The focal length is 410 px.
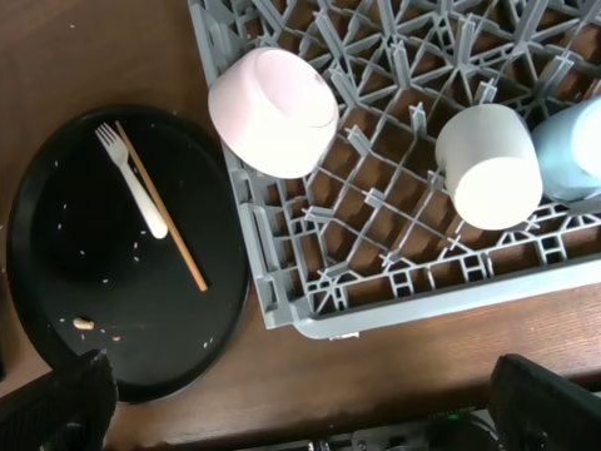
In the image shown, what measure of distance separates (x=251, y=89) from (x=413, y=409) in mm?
338

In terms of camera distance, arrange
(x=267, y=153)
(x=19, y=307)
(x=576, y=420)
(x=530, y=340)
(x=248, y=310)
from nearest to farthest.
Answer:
(x=576, y=420) < (x=267, y=153) < (x=530, y=340) < (x=248, y=310) < (x=19, y=307)

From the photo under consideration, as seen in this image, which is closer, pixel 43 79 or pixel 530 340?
pixel 530 340

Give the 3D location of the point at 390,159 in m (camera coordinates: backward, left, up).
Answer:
(-0.403, -0.089, 0.065)

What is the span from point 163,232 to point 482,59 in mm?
387

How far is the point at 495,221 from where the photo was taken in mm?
290

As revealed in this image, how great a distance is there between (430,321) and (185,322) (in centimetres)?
27.7

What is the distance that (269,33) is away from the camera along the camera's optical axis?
43.9 cm

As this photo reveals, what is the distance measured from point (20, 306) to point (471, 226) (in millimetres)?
574

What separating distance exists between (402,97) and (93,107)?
399mm

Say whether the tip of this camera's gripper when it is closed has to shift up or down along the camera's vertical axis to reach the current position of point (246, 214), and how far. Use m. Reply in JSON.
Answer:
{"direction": "up", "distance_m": 0.044}

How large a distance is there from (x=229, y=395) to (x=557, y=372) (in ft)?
1.105

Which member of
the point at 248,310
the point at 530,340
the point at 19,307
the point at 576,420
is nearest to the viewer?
the point at 576,420

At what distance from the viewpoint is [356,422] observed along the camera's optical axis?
1.381 feet

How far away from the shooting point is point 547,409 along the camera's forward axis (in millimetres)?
75

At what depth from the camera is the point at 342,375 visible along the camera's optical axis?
1.397 feet

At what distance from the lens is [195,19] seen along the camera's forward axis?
37.1cm

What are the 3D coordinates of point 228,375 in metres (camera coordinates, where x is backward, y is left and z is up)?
(-0.468, 0.083, -0.172)

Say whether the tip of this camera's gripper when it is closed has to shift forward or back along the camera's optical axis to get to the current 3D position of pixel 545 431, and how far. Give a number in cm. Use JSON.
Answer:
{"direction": "back", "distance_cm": 1.9}

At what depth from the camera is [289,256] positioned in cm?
42.9

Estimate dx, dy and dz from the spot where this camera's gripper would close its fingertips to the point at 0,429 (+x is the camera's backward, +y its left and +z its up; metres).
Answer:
(0.034, 0.045, 0.004)

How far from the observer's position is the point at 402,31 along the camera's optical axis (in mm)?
395

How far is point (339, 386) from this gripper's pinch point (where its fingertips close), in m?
0.360

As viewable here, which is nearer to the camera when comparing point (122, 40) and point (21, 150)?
point (122, 40)

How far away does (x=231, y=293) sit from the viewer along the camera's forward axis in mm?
464

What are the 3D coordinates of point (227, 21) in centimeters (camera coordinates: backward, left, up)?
(-42.1, 7.6, 21.2)

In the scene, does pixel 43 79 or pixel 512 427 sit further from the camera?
pixel 43 79
